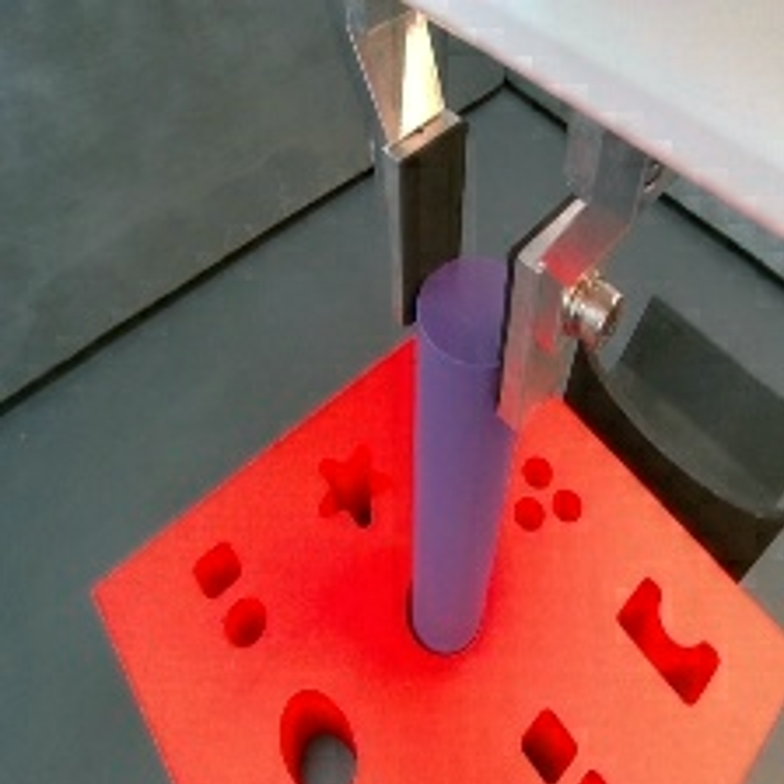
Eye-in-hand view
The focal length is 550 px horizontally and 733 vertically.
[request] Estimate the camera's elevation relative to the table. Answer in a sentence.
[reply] It's 27.9 cm up.
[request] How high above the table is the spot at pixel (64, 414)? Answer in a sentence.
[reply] It's 0.0 cm up.
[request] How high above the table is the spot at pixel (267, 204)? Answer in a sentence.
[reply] Its height is 1.6 cm.
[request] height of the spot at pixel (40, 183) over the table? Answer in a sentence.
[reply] It's 6.4 cm up.
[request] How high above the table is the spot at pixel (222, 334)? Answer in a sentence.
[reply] Its height is 0.0 cm.
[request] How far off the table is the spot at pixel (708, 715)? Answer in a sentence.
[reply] It's 4.7 cm up.
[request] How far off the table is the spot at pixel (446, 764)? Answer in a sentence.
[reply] Its height is 4.8 cm.
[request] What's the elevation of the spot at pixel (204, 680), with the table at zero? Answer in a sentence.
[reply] It's 4.8 cm up.
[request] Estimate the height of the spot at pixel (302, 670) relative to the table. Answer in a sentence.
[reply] It's 4.8 cm up.
